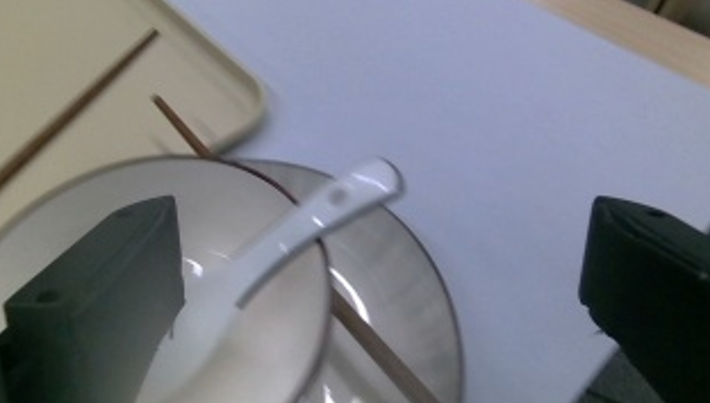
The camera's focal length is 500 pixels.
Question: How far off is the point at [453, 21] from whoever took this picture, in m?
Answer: Approximately 0.372 m

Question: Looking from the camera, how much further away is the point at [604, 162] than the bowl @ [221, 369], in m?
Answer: Approximately 0.106 m

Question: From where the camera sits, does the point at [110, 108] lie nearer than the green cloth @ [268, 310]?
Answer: Not in this picture

